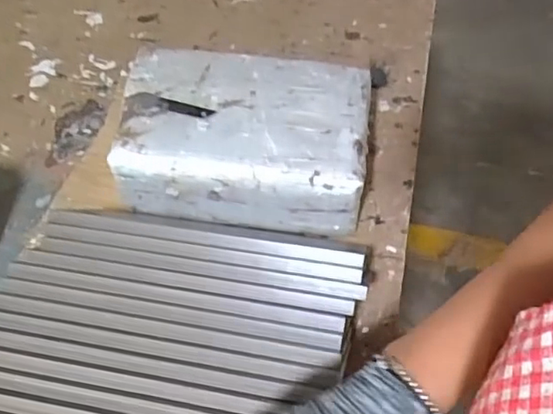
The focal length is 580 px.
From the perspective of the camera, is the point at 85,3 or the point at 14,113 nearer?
the point at 14,113

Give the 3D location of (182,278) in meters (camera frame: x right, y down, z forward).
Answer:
(-0.082, 0.062, 0.508)

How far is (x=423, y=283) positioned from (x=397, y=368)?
137.7 cm

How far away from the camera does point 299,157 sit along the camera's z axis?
594 millimetres

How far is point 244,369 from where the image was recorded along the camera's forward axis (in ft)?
1.465

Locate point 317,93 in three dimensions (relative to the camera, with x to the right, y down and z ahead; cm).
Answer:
(4.7, -12.9, 65.8)

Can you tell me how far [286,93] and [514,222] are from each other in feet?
4.342

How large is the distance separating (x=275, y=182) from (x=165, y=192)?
0.408 feet

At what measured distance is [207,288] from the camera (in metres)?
0.501

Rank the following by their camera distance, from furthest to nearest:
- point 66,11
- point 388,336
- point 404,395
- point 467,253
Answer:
point 467,253 → point 66,11 → point 388,336 → point 404,395

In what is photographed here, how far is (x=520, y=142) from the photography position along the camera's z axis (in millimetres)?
2102

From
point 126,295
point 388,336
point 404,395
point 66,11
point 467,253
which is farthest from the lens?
point 467,253

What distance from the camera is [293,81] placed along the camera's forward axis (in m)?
0.674

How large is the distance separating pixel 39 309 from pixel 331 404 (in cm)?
28.8

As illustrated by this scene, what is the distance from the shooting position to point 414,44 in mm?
902

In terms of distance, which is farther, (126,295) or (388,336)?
(388,336)

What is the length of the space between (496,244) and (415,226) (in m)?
0.247

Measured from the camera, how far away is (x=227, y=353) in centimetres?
45.6

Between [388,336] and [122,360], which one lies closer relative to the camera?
[122,360]

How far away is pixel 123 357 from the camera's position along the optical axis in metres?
0.461

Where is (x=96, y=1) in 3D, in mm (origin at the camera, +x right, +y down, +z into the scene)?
(-295, -339, 970)

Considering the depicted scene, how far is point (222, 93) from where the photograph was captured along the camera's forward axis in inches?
25.96

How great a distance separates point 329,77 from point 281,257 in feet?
0.852
